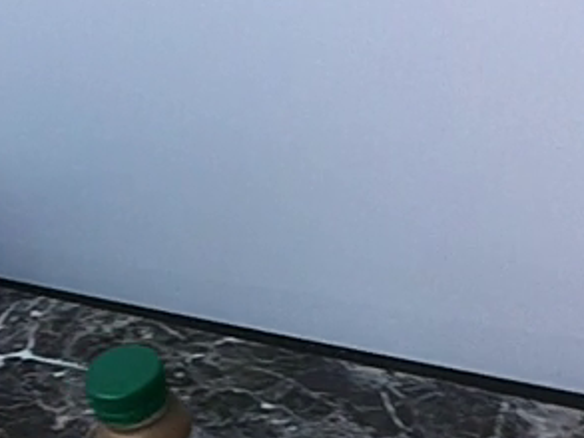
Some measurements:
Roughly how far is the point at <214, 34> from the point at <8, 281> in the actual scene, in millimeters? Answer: About 442 millimeters.
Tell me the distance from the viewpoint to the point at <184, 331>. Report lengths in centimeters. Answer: About 61.0 centimeters.
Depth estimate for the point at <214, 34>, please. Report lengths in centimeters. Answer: About 49.3 centimeters.
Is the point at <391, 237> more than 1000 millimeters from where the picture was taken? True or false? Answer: False.
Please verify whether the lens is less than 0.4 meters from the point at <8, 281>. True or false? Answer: False.
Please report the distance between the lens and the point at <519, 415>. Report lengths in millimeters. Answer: About 474 millimeters.
